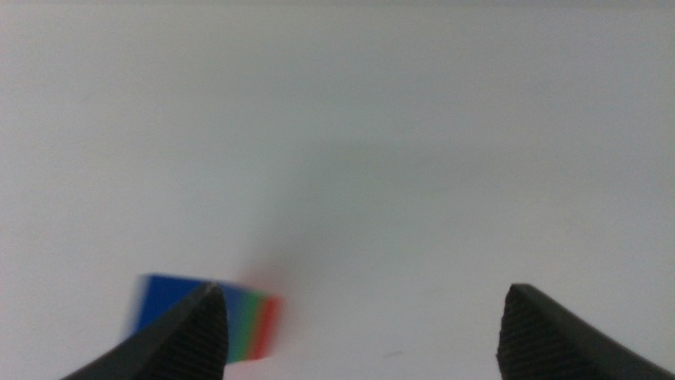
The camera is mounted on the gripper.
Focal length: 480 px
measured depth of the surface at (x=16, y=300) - 445 millimetres.
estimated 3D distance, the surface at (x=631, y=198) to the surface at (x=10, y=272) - 580 millimetres.
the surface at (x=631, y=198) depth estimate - 432 millimetres.
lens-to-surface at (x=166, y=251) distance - 449 millimetres.
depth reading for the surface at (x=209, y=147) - 483 millimetres.
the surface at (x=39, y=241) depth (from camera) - 461 millimetres.
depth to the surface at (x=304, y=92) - 504 millimetres.
